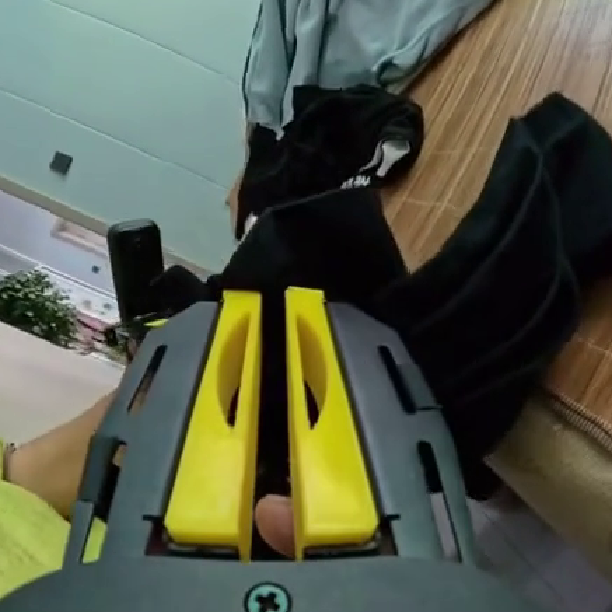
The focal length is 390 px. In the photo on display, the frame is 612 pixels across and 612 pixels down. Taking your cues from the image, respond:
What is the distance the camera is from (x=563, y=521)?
0.200 meters

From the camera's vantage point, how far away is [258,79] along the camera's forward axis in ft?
2.530

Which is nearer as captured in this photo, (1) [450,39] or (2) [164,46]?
(1) [450,39]

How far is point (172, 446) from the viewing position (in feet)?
0.228

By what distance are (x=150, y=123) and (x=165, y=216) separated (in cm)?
50.5

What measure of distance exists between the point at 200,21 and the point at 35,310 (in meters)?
2.322

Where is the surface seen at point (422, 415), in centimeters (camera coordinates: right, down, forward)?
(2.5, 2.3, 8.0)

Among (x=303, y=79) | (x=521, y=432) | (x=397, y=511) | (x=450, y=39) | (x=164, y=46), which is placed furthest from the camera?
(x=164, y=46)

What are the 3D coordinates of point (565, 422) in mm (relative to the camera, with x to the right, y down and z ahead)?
(160, 70, 204)

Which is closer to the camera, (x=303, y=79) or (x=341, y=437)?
(x=341, y=437)

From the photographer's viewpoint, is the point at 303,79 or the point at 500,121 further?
the point at 303,79

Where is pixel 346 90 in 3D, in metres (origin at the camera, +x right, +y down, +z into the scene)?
(0.077, -0.382, 0.631)

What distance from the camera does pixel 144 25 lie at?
1601mm

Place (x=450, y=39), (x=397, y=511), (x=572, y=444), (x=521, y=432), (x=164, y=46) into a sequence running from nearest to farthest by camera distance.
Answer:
(x=397, y=511)
(x=572, y=444)
(x=521, y=432)
(x=450, y=39)
(x=164, y=46)

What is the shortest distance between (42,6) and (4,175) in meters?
0.941

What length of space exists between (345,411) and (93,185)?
2.163 metres

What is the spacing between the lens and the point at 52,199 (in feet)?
5.734

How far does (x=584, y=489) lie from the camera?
0.181 meters

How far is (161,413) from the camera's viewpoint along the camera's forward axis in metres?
0.075

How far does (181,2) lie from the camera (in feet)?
5.280

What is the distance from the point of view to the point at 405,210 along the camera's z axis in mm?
455

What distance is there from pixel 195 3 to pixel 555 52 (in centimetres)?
204.8

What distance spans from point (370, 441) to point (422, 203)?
40.5 centimetres
